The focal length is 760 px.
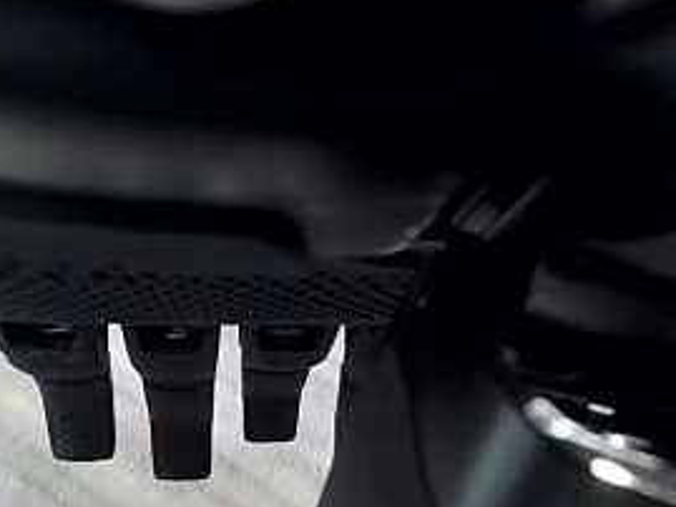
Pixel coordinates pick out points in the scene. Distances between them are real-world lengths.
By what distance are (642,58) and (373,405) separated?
32 millimetres

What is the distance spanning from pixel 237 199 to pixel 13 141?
0.016 m

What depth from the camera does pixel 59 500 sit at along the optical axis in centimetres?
49.8

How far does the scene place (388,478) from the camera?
60 millimetres

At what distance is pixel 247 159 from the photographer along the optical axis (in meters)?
0.057

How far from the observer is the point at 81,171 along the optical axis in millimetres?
56

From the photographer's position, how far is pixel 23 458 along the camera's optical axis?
1.657 feet

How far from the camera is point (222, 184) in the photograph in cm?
5.8

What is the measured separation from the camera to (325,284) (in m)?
0.076

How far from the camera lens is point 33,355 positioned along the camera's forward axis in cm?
12.6

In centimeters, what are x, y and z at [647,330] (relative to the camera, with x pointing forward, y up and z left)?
(5.9, -0.6, -2.3)

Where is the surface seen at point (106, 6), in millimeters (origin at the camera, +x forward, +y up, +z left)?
(48, 14, 14)

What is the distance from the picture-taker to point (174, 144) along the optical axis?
0.179 feet

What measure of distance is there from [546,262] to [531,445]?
16 millimetres

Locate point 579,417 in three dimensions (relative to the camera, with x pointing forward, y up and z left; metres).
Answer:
(0.051, -0.011, -0.016)

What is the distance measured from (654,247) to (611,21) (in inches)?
0.66
